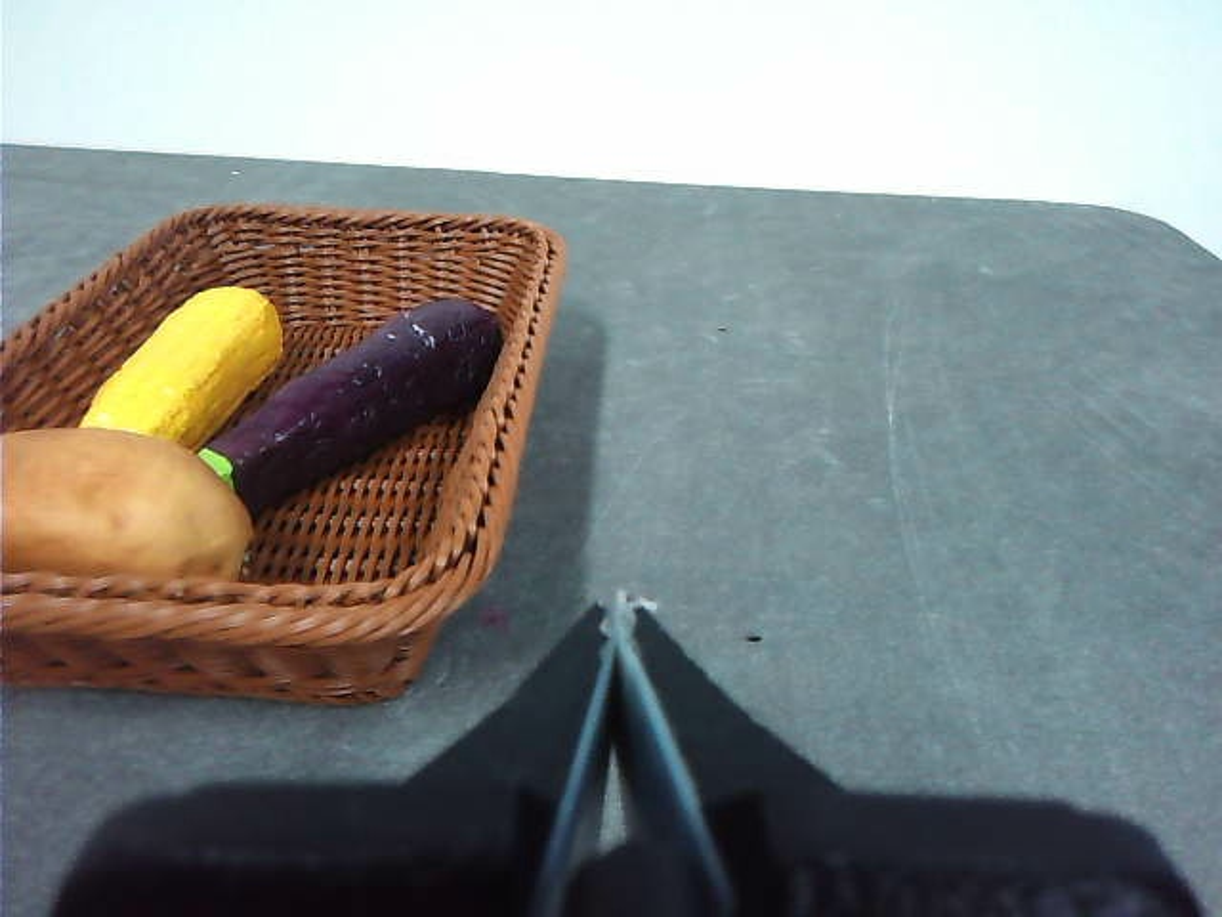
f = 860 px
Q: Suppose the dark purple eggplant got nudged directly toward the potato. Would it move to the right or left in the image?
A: Left
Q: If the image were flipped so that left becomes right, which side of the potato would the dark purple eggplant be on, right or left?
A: Left
